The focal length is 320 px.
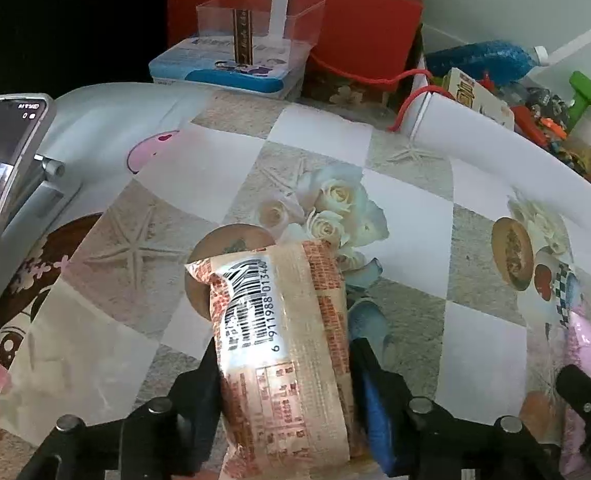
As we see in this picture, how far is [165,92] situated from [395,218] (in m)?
0.21

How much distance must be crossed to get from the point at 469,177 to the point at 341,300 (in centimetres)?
15.5

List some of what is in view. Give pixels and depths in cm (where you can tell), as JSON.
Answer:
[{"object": "orange-and-tan snack packet", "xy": [282, 365], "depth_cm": 9.2}, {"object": "checked tablecloth", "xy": [411, 250], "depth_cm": 16.0}, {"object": "clear plastic box", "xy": [257, 33]}]

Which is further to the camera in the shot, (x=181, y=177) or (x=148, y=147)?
(x=148, y=147)

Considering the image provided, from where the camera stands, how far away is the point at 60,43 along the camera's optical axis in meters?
0.21

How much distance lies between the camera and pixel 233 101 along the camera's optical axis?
20.7 cm

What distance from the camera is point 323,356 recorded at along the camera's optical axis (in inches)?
3.71

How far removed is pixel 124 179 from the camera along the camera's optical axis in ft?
0.56

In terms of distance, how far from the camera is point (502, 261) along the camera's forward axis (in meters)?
0.17

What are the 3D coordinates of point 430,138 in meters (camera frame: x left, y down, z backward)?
(-0.111, -0.086, -0.237)

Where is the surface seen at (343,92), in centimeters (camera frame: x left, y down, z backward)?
(-5.8, -18.0, -35.4)

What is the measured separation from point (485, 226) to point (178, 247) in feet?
0.59

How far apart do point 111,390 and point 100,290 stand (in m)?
0.04

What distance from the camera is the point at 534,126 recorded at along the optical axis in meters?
0.31

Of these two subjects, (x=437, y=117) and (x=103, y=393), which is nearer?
(x=103, y=393)

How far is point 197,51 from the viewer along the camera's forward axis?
0.27 meters

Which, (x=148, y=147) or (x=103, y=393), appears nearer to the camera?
(x=103, y=393)

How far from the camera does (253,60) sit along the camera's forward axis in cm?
25.6
